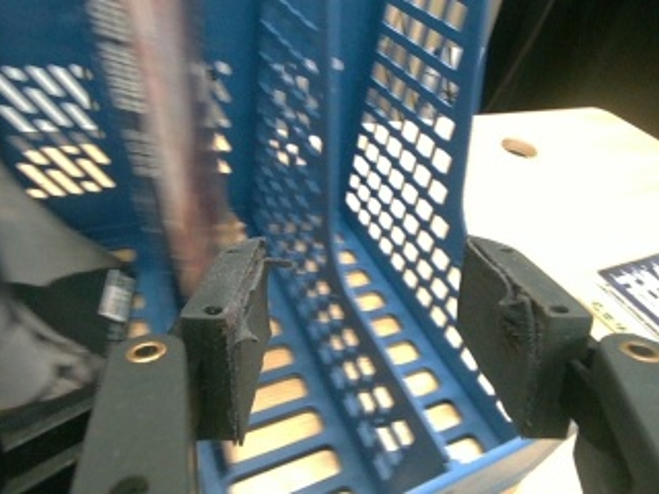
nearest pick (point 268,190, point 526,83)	point 268,190
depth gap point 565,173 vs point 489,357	17 in
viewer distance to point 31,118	10 in
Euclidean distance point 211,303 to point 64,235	10 in
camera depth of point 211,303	3 in
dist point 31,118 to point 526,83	65 in
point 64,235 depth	11 in
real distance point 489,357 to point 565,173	20 in
